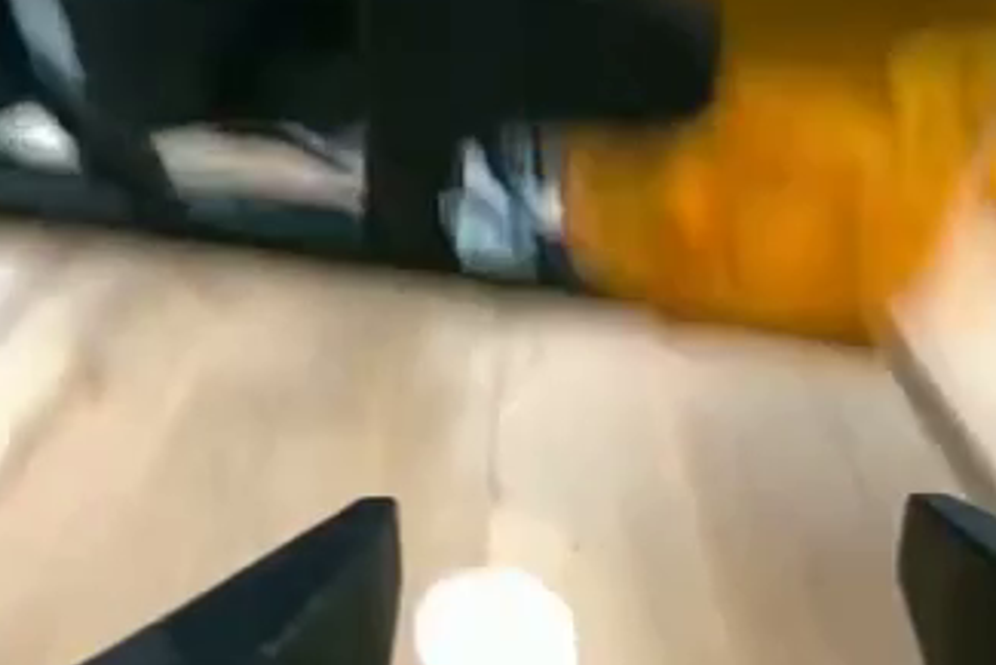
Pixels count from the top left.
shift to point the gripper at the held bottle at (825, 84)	0.020 m right, then 0.046 m up
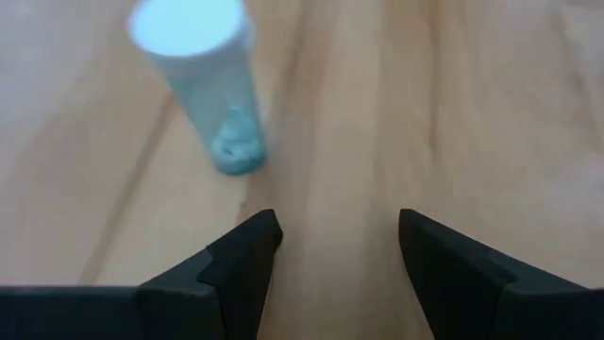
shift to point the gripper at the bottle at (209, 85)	0.032 m left, then 0.050 m up
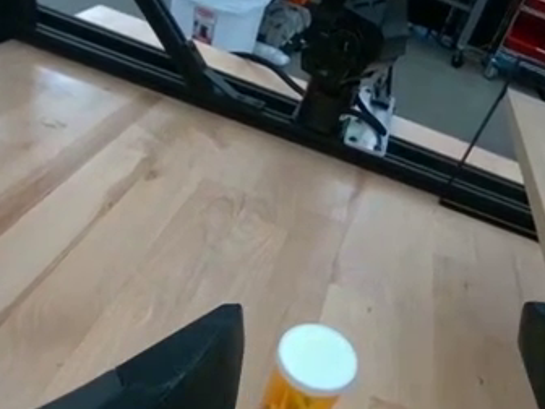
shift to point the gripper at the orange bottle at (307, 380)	0.022 m left, then 0.112 m down
